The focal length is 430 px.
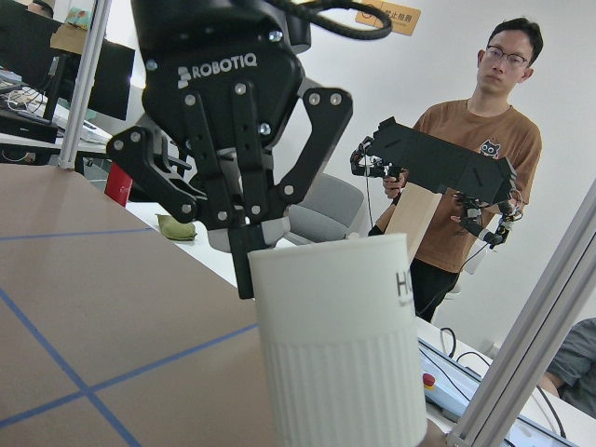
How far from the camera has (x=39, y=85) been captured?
6.410 feet

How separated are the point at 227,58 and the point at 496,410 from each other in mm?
635

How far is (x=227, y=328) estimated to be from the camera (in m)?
0.759

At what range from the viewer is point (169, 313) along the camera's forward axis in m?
0.739

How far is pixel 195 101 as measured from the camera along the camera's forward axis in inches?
7.76

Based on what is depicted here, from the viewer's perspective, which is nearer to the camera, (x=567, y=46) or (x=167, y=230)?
(x=167, y=230)

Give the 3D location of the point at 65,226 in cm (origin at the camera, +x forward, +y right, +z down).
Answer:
(89.9, -48.8, 1.0)

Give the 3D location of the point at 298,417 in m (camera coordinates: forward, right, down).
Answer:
(0.155, 0.000, 0.071)

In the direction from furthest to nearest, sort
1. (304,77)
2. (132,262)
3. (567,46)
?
(567,46) > (132,262) > (304,77)

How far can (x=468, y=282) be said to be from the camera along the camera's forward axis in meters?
2.484

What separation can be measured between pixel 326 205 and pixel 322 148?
254.0 centimetres

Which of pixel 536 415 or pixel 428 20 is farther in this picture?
pixel 428 20

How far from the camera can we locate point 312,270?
150mm

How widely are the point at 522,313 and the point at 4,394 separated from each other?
0.656 m

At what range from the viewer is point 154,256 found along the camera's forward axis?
0.915 m

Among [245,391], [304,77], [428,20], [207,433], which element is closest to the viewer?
[304,77]

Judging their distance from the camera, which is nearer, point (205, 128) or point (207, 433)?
point (205, 128)

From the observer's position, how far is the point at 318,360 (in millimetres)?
150

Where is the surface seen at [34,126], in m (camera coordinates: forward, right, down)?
(1.725, -1.061, -0.385)

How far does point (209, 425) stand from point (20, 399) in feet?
0.706

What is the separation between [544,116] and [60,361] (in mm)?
2426

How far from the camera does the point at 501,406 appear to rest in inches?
24.35

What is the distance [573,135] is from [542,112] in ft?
0.629
